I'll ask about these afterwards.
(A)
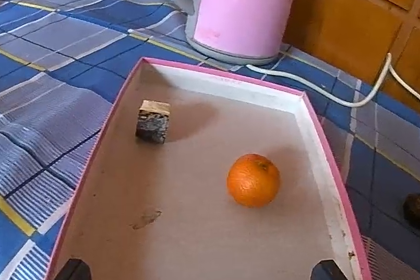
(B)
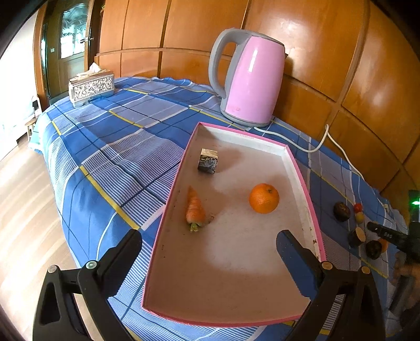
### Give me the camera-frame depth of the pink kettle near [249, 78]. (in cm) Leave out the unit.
30.0

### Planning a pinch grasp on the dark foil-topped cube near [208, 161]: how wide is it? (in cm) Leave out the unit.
2.5

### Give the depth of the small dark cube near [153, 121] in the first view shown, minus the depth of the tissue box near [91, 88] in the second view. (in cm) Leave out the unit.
-11.0

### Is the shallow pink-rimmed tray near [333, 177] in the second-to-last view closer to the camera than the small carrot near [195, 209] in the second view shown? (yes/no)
no

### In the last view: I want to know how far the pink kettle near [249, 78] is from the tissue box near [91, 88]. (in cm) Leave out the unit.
49.2

